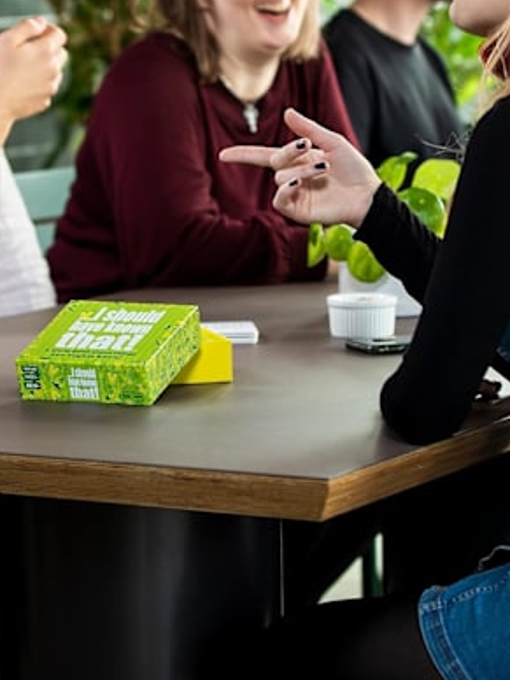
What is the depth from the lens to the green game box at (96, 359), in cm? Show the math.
Edges: (24, 348), (193, 356)
True size across the view ~ 17.3 cm
Apparent size = sqrt((193 - 24)**2 + (356 - 348)**2) = 169 px
Focal length ~ 1890 px
Distance = focal length * true size / apparent size = 1890 * 17.3 / 169 = 193.5 cm
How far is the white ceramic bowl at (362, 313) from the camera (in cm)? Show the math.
Edges: (328, 316), (396, 316)
True size across the view ~ 8.0 cm
Apparent size = 396 - 328 = 68 px
Distance = focal length * true size / apparent size = 1890 * 8.0 / 68 = 222.4 cm
